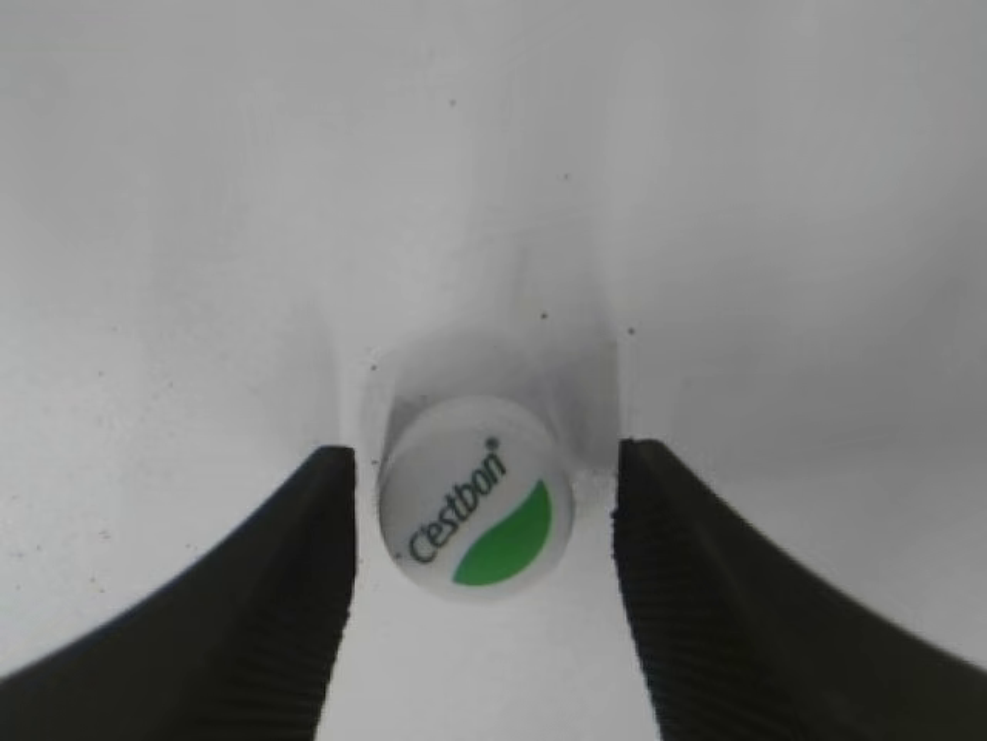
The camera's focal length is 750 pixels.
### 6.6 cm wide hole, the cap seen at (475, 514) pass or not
yes

